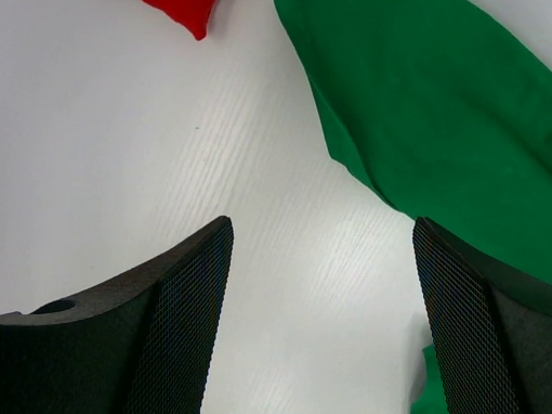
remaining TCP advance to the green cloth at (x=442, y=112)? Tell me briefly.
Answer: 14.7 cm more.
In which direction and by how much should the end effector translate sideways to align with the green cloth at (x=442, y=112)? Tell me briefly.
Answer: Roughly 8.3 cm right for the green cloth at (x=442, y=112).
